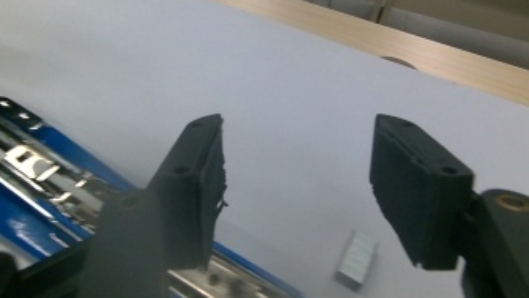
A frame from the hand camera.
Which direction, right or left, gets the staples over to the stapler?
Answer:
left
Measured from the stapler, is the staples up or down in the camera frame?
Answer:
down
